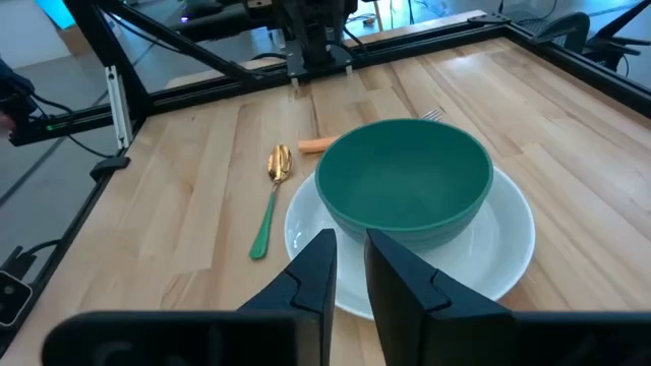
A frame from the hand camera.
(1) How far in the gripper's pointing direction does the teal handle at pixel (258, 249) lie beyond the fingertips (cm)? Tell me briefly.
Solution: The teal handle at pixel (258, 249): 20.3 centimeters.
(2) How far am I from the gold spoon at pixel (279, 166), measured at the fingertips (cm)? Tell me briefly.
Solution: About 33.0 centimeters.
(3) The gripper must shift which way to line up with the plate at pixel (484, 258), left or right? Tell me briefly.
Solution: Right!
(4) In a straight line, how far is the bowl at pixel (405, 169) from the fingertips (cm)? Tell me briefly.
Solution: About 25.7 centimeters from the bowl at pixel (405, 169).
(5) left or right to line up w/ the teal handle at pixel (258, 249)? Tell me briefly.
Solution: Should be left.
(6) Give the lateral move that would center the gripper on the fork at pixel (315, 143). Give it in cm. Tell me briefly.
Solution: About 2.3 centimeters left, I think.
(7) Guess how far the fork at pixel (315, 143) is from the lens. Give it in cm. Tell me briefly.
Solution: Looks like 46.0 centimeters.
